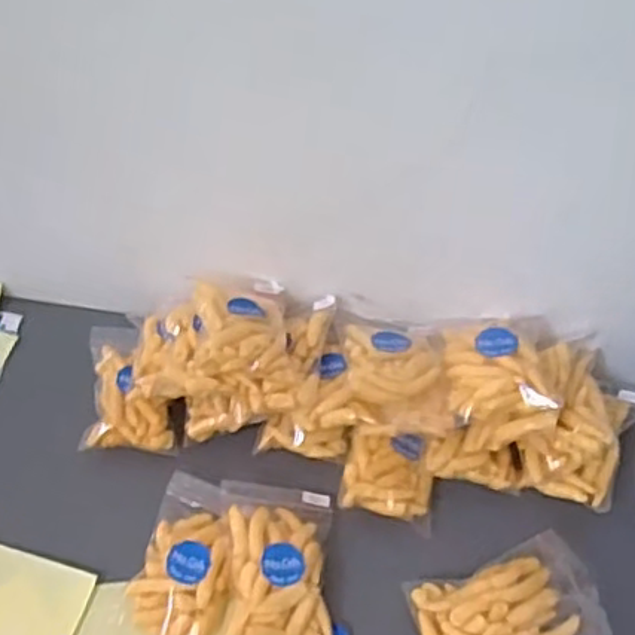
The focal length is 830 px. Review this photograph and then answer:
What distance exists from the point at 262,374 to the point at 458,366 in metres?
0.135

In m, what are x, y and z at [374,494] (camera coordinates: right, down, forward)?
(0.038, 0.121, 0.572)

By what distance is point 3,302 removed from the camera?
70.8 centimetres

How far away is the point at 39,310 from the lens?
705 mm

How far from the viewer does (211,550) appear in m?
0.557

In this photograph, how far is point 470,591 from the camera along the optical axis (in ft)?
1.754

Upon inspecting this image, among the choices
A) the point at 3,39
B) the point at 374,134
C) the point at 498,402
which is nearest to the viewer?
the point at 498,402

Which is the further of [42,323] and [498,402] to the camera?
[42,323]

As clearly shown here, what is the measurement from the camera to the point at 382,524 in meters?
0.581

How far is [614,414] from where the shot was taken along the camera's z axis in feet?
2.030

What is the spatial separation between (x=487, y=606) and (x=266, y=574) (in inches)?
5.48

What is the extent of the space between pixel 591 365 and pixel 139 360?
0.337 m

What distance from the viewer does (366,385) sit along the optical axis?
0.561 m

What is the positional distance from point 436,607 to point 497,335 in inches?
7.16

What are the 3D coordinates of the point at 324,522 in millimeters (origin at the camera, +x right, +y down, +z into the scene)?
(5, 143, 580)

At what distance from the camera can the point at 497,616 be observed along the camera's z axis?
1.710 feet

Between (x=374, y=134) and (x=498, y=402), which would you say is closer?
(x=498, y=402)

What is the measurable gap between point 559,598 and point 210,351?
0.275 m

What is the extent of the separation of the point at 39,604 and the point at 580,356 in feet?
1.353

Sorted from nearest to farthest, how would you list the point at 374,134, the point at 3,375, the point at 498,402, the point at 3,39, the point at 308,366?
the point at 498,402 < the point at 308,366 < the point at 3,375 < the point at 374,134 < the point at 3,39

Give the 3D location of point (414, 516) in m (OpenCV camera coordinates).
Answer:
(0.066, 0.138, 0.578)

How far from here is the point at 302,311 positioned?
2.065 ft
